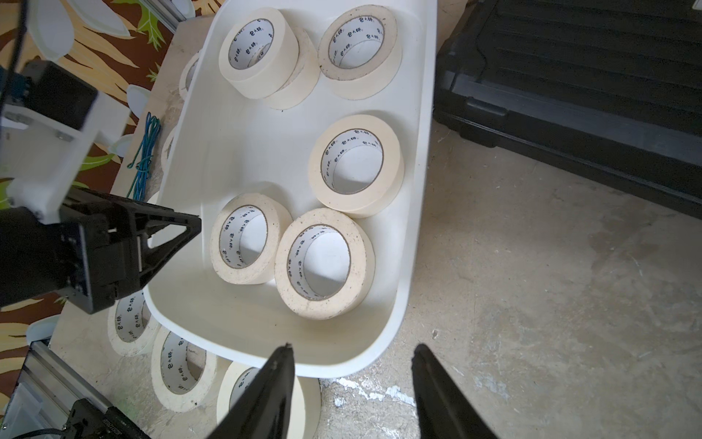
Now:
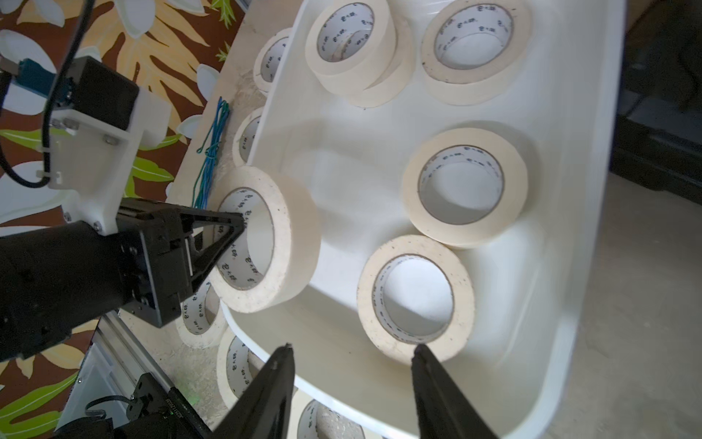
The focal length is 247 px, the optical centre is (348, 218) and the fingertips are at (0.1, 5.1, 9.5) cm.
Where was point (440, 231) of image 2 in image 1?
[338, 201]
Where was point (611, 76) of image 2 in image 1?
[429, 60]
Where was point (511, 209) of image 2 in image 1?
[389, 175]
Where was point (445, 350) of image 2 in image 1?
[346, 298]
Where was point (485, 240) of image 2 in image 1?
[373, 204]
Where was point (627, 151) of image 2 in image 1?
[461, 117]
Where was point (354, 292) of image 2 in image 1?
[272, 268]
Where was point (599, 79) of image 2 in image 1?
[423, 63]
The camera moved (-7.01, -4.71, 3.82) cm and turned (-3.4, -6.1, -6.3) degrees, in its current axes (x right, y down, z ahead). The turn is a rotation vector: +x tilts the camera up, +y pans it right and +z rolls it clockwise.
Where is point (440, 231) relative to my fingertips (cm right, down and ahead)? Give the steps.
Match in image 1: (338, 201)
Lens distortion: small
Without the rotation = (338, 201) rotated by (3.4, 6.1, 6.3) degrees = (367, 187)
Parallax in x = 367 - 440 = -73 px
Pixels from centre = 367 - 348 = 19 px
Depth = (focal length · move right - pixels from centre · move ahead) / parallax = (247 · (-7.01) - 19 · 3.82) / (-73) = (-1731.47 - 72.58) / (-73) = -1804.05 / (-73) = 24.7 cm
Right of the camera ≈ 9.2 cm
Down from the camera ≈ 1.1 cm
Offset = (right, down, depth) - fingertips = (9.2, 1.1, 24.7) - (0.1, 5.1, 9.5) = (9.1, -4.0, 15.2) cm
If I closed now, would that point be between the fingertips? no
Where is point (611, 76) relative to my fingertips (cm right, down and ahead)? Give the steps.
Match in image 1: (429, 60)
Lens distortion: small
Without the rotation = (429, 60) rotated by (3.4, 6.1, 6.3) degrees = (483, 43)
Parallax in x = 483 - 611 = -128 px
Pixels from centre = 483 - 348 = 135 px
Depth = (focal length · move right - pixels from centre · move ahead) / parallax = (247 · (-7.01) - 135 · 3.82) / (-128) = (-1731.47 - 515.7) / (-128) = -2247.17 / (-128) = 17.6 cm
Right of the camera ≈ 18.8 cm
Down from the camera ≈ -9.5 cm
Offset = (right, down, depth) - fingertips = (18.8, -9.5, 17.6) - (0.1, 5.1, 9.5) = (18.7, -14.6, 8.1) cm
If I closed now, would that point be between the fingertips? no
